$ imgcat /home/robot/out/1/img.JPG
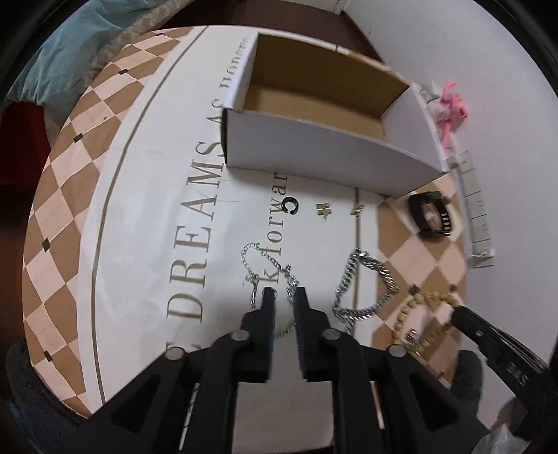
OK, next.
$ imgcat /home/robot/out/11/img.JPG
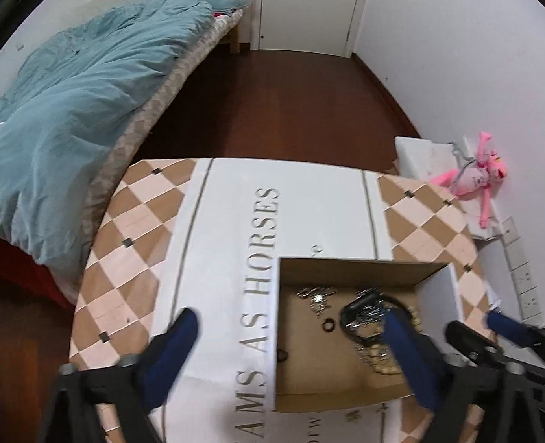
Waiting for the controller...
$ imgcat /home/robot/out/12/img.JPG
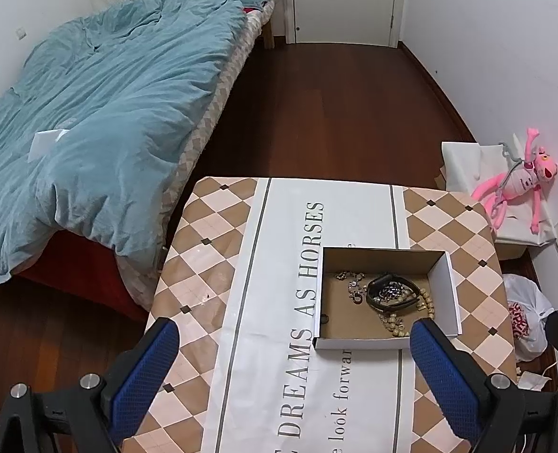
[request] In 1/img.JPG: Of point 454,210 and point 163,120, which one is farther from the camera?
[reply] Point 454,210
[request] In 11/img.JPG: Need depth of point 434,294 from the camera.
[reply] Approximately 20.7 cm
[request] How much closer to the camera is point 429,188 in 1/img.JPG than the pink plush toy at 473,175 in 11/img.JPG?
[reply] 38.5 cm
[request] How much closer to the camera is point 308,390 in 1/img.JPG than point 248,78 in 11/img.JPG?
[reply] 129.1 cm
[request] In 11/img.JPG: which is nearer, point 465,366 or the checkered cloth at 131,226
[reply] Point 465,366
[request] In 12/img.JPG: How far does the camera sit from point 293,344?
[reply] Approximately 36.8 cm
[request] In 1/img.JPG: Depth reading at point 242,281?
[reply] Approximately 15.6 cm
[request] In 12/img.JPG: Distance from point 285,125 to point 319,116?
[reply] Approximately 19.1 cm
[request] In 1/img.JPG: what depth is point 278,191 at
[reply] Approximately 17.6 cm
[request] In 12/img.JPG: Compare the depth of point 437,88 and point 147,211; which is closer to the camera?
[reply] Point 147,211
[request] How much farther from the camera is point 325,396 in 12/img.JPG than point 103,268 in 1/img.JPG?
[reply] 19.3 cm
